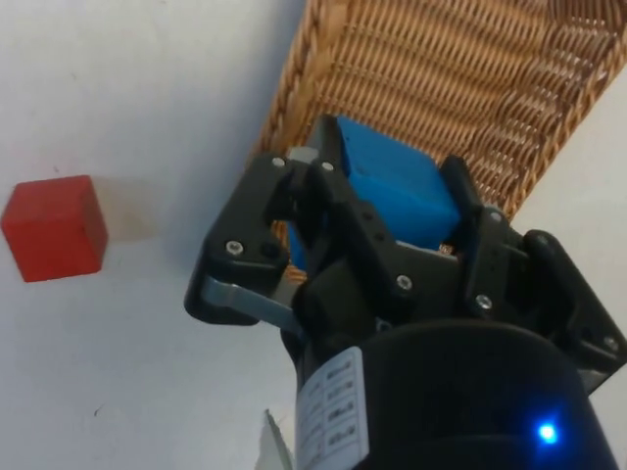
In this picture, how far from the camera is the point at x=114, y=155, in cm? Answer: About 40.8 cm.
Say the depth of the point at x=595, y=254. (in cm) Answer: About 54.0 cm.
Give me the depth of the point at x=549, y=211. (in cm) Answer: About 50.2 cm.
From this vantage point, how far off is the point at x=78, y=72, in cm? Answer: About 37.4 cm.
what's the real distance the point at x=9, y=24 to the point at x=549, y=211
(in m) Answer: About 0.416 m.
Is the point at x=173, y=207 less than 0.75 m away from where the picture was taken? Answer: Yes.
